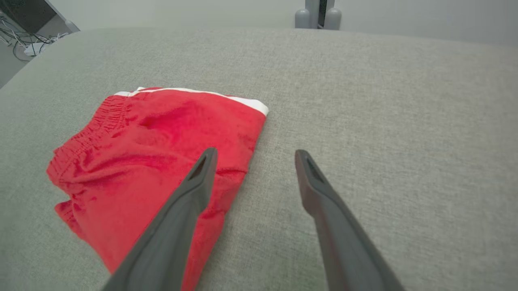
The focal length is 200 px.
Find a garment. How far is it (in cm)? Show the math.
Pixel: (138, 161)
Edges: (105, 265), (182, 89)
Size in the image = sqrt((182 - 105)^2 + (265 - 89)^2) = 192 px
Physical size: about 14.1 cm
Distance = focal length * physical size / size in the image = 200 * 14.1 / 192 = 14.7 cm
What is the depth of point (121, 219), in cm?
12.8
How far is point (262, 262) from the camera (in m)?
0.135
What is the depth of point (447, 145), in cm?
15.3
